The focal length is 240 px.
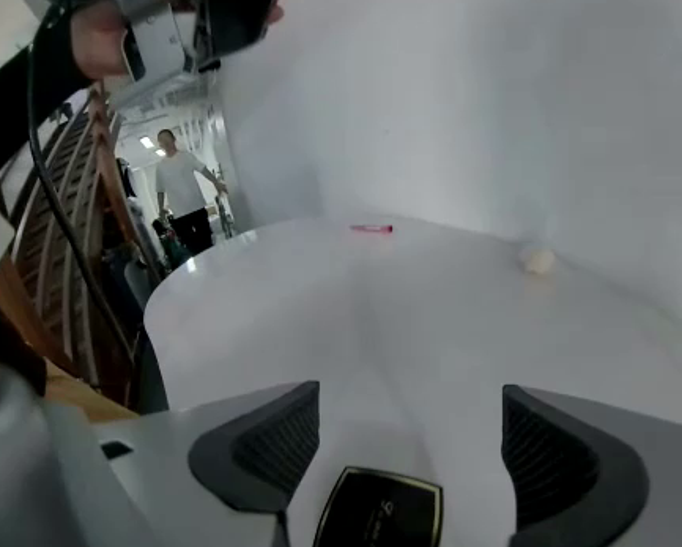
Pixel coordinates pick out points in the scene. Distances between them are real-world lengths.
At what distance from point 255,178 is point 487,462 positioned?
2.06 meters

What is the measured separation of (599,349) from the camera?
15.1 cm

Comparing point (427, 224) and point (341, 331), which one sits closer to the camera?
point (341, 331)

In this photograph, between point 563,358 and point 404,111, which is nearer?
point 563,358

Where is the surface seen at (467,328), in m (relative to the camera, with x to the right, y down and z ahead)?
(0.138, 0.064, 0.239)

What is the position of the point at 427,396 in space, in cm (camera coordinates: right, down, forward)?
(7.2, 11.1, 19.0)

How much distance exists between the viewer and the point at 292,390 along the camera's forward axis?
0.08 meters

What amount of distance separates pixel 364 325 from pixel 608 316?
313mm

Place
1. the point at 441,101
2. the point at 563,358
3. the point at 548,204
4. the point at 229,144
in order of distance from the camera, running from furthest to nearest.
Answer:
1. the point at 229,144
2. the point at 441,101
3. the point at 548,204
4. the point at 563,358

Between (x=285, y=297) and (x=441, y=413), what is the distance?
0.940 feet

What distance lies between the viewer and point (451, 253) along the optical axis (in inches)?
15.03

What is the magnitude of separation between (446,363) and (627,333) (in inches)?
8.95

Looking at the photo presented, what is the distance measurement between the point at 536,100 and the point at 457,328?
353mm

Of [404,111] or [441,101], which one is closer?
[441,101]

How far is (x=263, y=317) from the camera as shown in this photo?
359 millimetres

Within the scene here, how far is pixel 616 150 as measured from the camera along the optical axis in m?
0.16

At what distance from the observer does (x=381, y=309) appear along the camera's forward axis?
0.31 m

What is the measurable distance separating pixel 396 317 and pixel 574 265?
0.31 m

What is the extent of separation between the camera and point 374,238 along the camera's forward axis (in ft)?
1.66

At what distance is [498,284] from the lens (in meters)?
0.28

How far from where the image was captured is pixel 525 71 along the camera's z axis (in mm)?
218

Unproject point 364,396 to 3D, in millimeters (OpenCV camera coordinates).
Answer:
(18, 114, 210)

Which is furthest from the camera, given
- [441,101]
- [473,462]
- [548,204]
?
[441,101]
